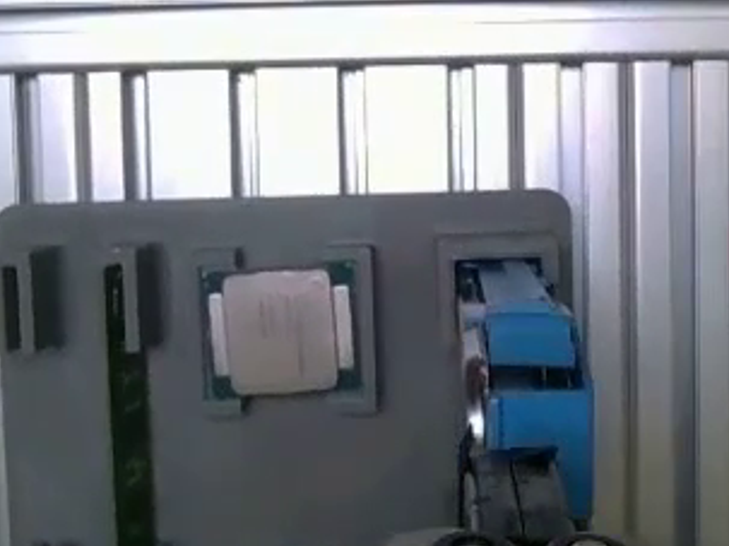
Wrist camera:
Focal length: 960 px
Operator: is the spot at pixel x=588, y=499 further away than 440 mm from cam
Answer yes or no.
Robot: No.
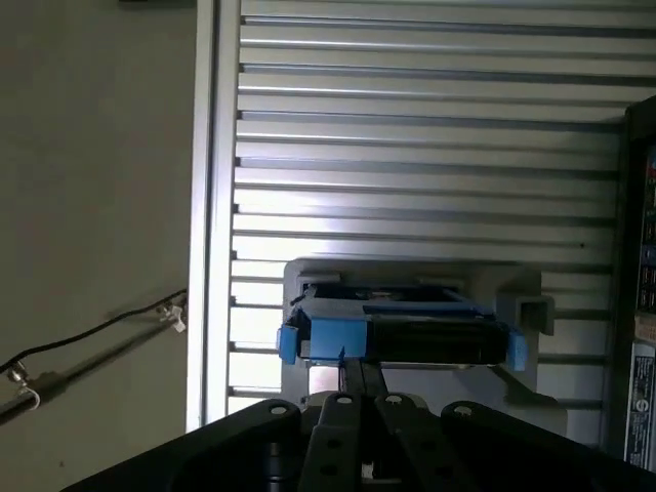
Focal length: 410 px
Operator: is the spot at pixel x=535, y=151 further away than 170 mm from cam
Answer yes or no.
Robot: Yes.
